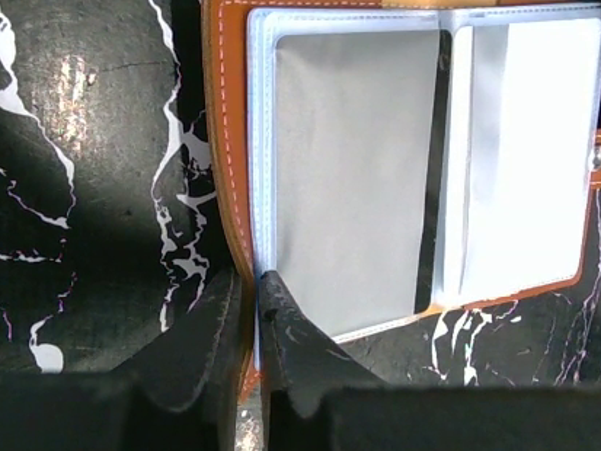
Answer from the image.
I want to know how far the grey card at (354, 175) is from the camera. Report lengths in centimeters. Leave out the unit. 15.5
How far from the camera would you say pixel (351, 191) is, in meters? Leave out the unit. 0.156
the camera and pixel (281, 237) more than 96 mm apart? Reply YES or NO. YES
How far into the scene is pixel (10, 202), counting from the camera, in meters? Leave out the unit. 0.117
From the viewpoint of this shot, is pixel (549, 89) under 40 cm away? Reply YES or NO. YES
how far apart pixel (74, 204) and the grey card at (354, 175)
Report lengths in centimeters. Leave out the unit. 7.2
